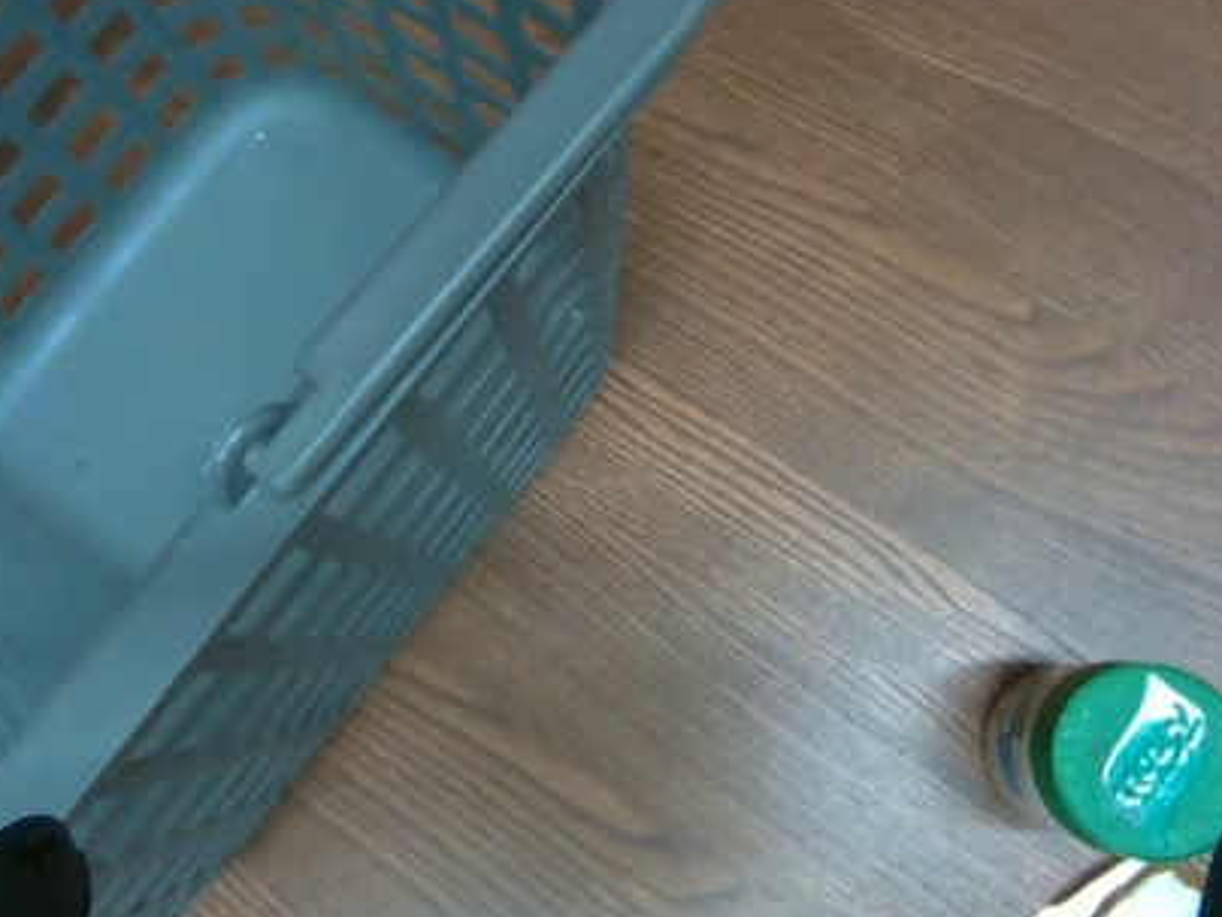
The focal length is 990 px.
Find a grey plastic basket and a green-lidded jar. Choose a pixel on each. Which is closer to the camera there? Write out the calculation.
Grey plastic basket: at (128, 270), depth ≈ 44.4 cm
Green-lidded jar: at (1114, 736), depth ≈ 32.3 cm
Compare the depths: 32.3 < 44.4
Answer: green-lidded jar
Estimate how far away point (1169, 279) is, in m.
0.436
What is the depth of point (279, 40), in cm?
43.2
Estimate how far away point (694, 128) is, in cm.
46.9
